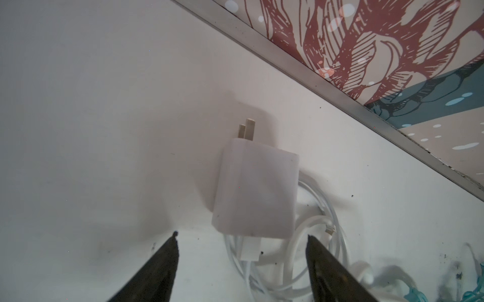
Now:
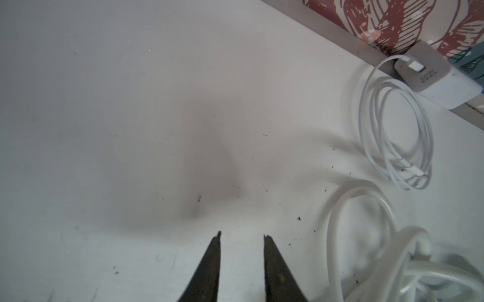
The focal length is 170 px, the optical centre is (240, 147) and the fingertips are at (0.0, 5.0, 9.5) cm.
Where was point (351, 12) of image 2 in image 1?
[309, 51]
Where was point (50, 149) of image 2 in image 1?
out of view
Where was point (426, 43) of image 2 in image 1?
[369, 84]
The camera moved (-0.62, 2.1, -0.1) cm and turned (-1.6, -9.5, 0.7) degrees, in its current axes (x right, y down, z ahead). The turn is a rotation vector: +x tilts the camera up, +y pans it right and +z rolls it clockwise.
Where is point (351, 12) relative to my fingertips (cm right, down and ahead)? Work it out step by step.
In image 1: (309, 51)
Lens distortion: small, but non-square pixels can throw off triangulation
Depth by eye ≈ 16.4 cm
Right of the camera ≈ 10.7 cm
Down from the camera ≈ -12.3 cm
From the fingertips = (right, down, depth) - fingertips = (10.7, -12.3, 16.4) - (0.0, 5.0, 9.5) = (10.7, -17.3, 6.9) cm
Between the fingers? no
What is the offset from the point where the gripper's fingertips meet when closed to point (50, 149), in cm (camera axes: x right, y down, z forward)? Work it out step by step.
In image 1: out of view, so can't triangulate
Depth by eye ≈ 9.2 cm
Right of the camera = (x - centre x) × depth / focal length = (50 - 240) × 9.2 / 170 = -10.3 cm
Down from the camera = (y - centre y) × depth / focal length = (149 - 147) × 9.2 / 170 = 0.1 cm
From the fingertips = (right, down, depth) - fingertips = (-10.3, 0.1, 9.2) - (0.0, 5.0, 9.5) = (-10.3, -4.9, -0.3) cm
Between the fingers? no
